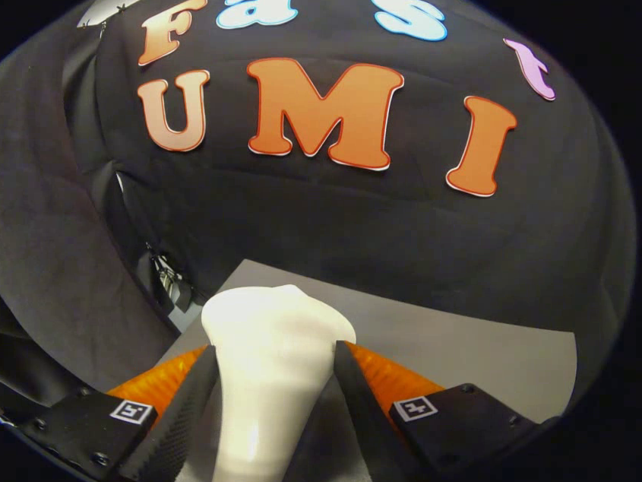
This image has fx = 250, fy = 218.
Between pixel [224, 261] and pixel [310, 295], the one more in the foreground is pixel [310, 295].
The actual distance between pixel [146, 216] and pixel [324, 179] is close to 778 millimeters.
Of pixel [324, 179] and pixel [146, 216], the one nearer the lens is pixel [324, 179].
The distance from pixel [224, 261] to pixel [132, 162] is 589 millimeters.
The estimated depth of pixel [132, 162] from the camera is 668 millimeters.
